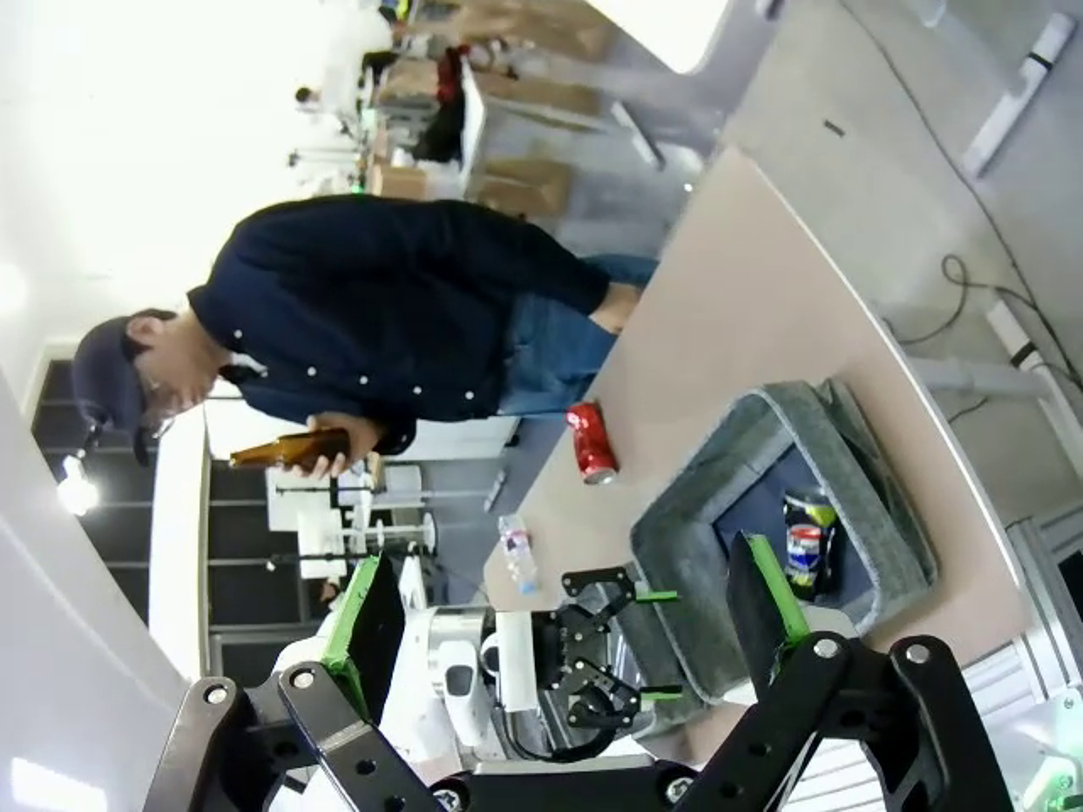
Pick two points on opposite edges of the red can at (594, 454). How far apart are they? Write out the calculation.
True span ≈ 12.6 cm
Edges: (578, 405), (603, 482)
Apparent span = √((603 − 578)² + (482 − 405)²) = 81 px
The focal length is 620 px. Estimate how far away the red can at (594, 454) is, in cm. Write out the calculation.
Depth = focal length × true span ÷ apparent span = 620 × 12.6 ÷ 81 = 96.4 cm
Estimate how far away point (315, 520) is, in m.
4.840
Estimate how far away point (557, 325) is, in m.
1.094
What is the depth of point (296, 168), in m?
3.645
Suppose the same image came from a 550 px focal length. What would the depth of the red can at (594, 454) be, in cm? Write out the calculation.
Depth = focal length × true span ÷ apparent span = 550 × 12.6 ÷ 81 = 85.6 cm
